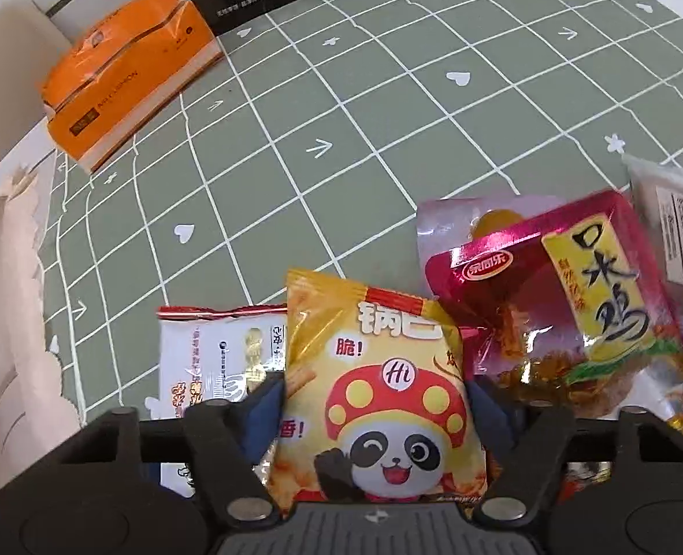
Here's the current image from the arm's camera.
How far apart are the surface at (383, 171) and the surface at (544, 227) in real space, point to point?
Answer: Straight line: 0.099 m.
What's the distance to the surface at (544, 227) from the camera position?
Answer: 0.165 m from the camera.
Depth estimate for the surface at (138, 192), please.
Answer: About 0.283 m from the camera.
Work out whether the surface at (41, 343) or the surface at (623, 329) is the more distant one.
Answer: The surface at (41, 343) is deeper.
